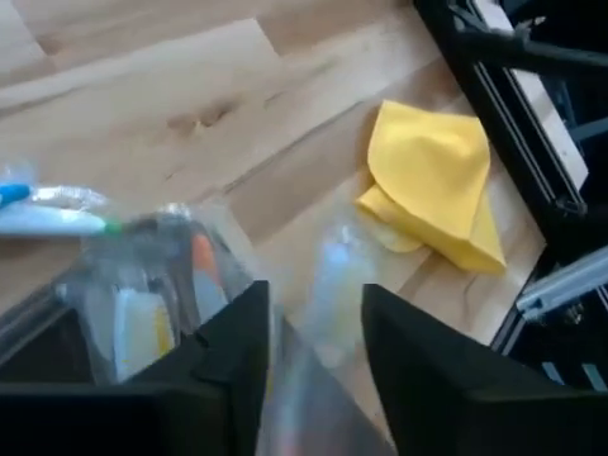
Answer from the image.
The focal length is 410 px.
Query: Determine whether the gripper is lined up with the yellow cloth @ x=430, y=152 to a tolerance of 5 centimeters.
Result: No.
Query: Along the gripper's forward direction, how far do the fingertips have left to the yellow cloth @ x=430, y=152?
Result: Close to 21.9 centimeters.
